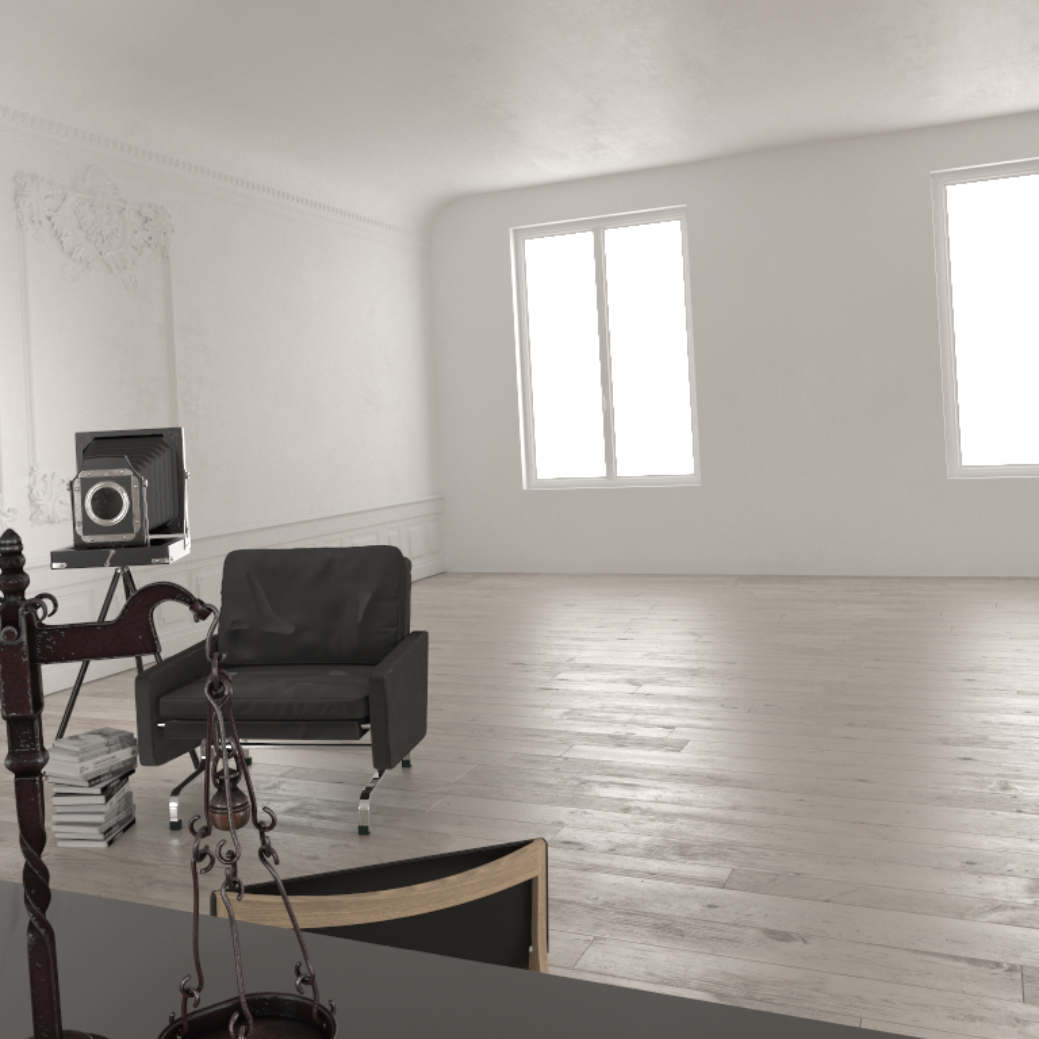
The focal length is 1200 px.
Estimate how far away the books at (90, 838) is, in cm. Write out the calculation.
Edges: (55, 840), (135, 822)
True size ≈ 30.7 cm
Size in the image = sqrt((135 - 55)^2 + (840 - 822)^2) = 82 px
Depth = focal length * true size / size in the image = 1200 * 30.7 / 82 = 449.3 cm
